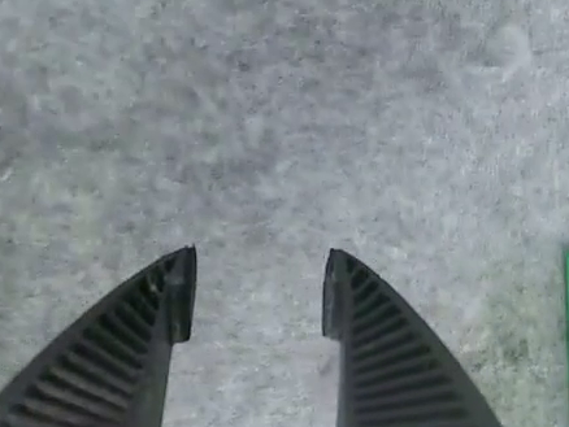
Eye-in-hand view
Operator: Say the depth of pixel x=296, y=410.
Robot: 24.1 cm, roughly.
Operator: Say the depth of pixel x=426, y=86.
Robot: 23.0 cm, roughly.
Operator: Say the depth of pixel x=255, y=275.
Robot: 22.6 cm, roughly.
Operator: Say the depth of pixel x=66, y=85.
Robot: 19.4 cm, roughly.
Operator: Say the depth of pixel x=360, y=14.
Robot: 21.7 cm, roughly.
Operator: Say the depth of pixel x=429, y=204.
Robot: 24.0 cm, roughly.
